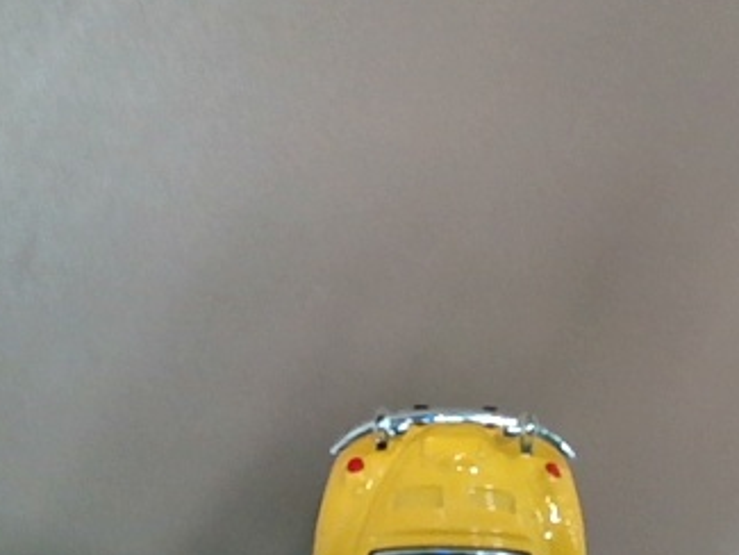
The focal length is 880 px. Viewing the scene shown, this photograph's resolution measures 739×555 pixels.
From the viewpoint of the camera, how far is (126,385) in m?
0.279

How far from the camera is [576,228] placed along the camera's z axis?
12.08 inches

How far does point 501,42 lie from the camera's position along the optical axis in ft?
0.985

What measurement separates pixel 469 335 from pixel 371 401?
4.0 cm

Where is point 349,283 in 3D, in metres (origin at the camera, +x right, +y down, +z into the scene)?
(-0.006, 0.002, 0.292)

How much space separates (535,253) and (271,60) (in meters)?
0.105

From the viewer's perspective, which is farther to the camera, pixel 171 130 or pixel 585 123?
pixel 585 123

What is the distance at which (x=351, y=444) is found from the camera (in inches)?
6.17

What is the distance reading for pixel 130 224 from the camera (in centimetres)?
27.9

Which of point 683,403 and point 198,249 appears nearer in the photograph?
point 198,249

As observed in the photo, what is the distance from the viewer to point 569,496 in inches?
5.86

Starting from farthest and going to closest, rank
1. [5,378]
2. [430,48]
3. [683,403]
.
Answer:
1. [683,403]
2. [430,48]
3. [5,378]

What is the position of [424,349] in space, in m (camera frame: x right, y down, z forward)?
(0.019, 0.024, 0.297)

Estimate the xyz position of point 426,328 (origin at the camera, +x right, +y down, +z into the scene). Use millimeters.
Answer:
(20, 17, 297)

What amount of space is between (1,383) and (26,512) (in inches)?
1.56

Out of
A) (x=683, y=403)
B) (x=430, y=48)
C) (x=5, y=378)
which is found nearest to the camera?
(x=5, y=378)

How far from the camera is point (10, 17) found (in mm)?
272

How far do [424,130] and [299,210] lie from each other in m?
0.049

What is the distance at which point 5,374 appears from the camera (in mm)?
273

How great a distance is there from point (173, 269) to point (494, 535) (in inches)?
6.76

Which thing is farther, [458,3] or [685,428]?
[685,428]

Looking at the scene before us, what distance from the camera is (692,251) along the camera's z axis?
0.316 metres

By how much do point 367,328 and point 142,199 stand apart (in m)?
0.078
